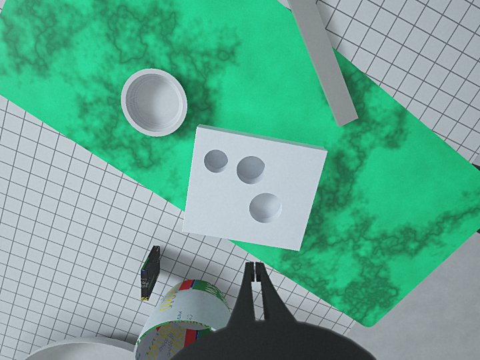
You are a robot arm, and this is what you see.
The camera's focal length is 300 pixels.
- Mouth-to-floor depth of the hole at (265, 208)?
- 1.3 cm.
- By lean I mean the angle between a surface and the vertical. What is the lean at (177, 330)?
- 18 degrees.
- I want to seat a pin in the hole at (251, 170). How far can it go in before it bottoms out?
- 1.9 cm.
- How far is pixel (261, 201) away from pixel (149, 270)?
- 14.8 cm.
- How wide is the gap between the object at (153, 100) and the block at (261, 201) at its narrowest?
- 1.5 cm.
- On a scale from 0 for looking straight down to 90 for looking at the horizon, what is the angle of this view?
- 19 degrees.
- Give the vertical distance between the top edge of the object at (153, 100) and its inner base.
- 1.6 cm.
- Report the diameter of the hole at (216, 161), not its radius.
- 2.6 cm.
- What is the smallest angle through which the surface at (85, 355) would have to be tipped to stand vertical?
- 90 degrees.
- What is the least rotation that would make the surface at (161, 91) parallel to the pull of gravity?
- 90 degrees.
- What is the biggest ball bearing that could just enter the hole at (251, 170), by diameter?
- 3.2 cm.
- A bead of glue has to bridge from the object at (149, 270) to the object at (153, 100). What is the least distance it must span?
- 14.3 cm.
